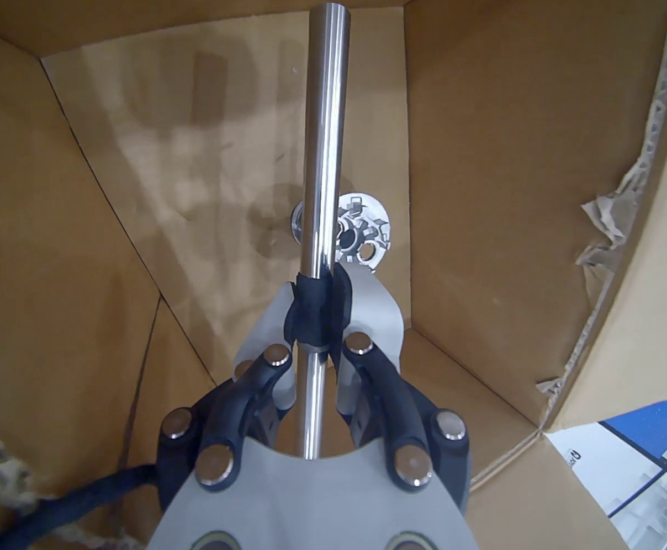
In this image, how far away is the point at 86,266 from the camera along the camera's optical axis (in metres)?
0.11

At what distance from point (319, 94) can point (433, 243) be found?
173mm

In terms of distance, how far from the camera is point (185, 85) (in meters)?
0.14

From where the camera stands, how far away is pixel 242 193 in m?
0.18

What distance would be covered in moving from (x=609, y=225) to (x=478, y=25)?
4.79 inches

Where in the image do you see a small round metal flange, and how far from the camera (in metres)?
[370, 230], 0.185 metres

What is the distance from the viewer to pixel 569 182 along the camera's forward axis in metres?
0.13

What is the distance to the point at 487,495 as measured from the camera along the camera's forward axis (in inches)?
7.01

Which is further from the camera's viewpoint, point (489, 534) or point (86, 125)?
point (489, 534)

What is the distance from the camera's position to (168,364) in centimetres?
15.5

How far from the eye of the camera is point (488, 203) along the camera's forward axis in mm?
171

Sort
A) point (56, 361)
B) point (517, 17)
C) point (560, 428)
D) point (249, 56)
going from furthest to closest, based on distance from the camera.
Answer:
point (560, 428) → point (249, 56) → point (517, 17) → point (56, 361)

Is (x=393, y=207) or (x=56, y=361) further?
(x=393, y=207)

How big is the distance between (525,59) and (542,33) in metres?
0.01

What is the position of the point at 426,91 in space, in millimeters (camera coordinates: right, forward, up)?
(64, 177, 124)

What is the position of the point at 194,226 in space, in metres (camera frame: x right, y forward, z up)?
(-0.094, 0.173, 0.030)

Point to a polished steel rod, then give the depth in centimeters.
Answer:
[324, 145], 9.7 centimeters

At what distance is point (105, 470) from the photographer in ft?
0.26

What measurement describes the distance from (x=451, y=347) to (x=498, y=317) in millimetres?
77

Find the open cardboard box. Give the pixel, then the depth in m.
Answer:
(504, 145), 0.147 m
